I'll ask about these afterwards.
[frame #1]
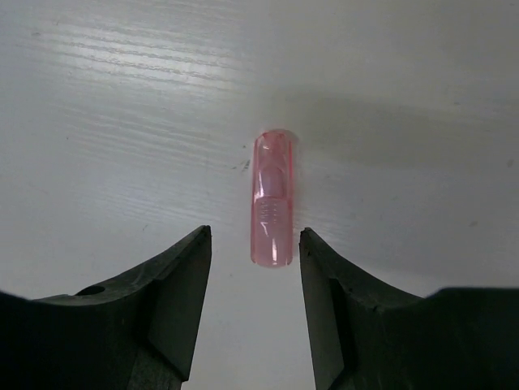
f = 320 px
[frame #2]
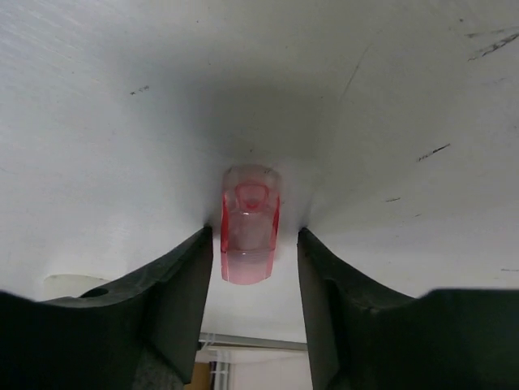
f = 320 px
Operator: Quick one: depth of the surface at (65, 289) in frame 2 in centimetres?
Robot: Approximately 21.0 cm
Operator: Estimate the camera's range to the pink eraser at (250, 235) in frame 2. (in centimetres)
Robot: Approximately 11.8 cm
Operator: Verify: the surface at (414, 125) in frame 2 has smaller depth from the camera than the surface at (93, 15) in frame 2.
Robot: No
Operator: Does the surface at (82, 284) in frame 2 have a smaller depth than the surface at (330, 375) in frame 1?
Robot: No
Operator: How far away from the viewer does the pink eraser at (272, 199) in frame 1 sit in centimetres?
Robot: Approximately 18.5 cm
